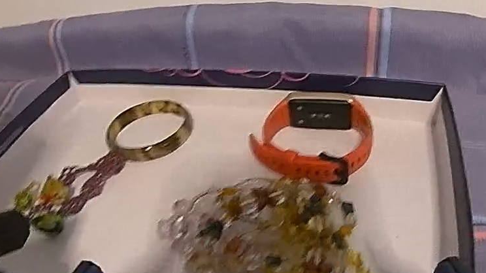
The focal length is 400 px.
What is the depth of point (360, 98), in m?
0.260
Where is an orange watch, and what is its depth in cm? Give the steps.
Location: (302, 110)
Edges: (262, 131), (372, 143)
Size in the image = sqrt((372 - 262)**2 + (143 - 131)**2) = 111 px
Physical size ~ 6.9 cm
Distance = focal length * physical size / size in the image = 400 * 6.9 / 111 = 24.9 cm
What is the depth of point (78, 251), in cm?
20.0
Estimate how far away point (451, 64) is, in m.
0.308
